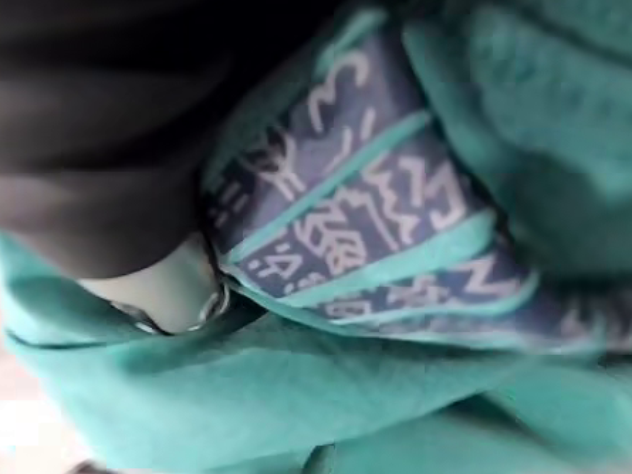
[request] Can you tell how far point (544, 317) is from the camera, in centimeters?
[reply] About 7.6 cm.
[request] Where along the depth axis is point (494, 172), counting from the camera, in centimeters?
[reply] It's roughly 7.9 cm from the lens.
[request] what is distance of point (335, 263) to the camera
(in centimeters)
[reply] Estimated at 7.4 cm.
